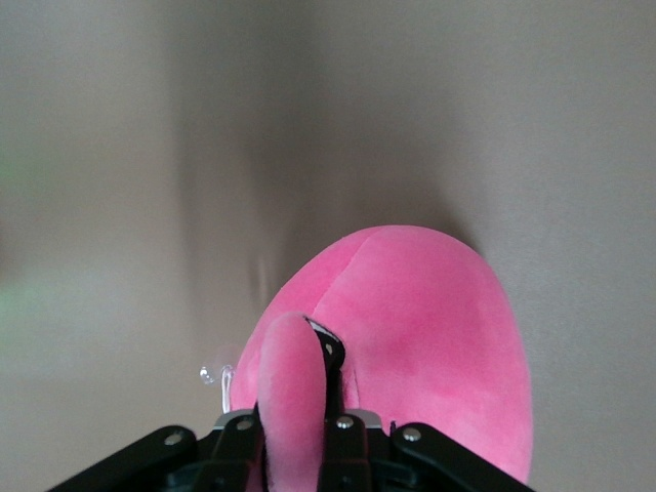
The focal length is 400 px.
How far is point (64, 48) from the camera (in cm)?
35.8
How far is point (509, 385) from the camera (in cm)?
18.8
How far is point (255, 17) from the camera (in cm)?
30.3
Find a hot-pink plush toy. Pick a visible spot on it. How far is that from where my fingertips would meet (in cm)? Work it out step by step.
Where the fingertips would meet: pixel (304, 392), depth ≈ 16.4 cm
Hot-pink plush toy: pixel (415, 306), depth ≈ 18.2 cm
Forward = object depth − fingertip depth = 18.2 − 16.4 = 1.8 cm
Right of the fingertips ≈ 5.0 cm
Down from the fingertips ≈ -3.3 cm
Straight-line distance = √(forward² + right² + down²) = √(1.8² + 5.0² + (-3.3)²) = 6.3 cm
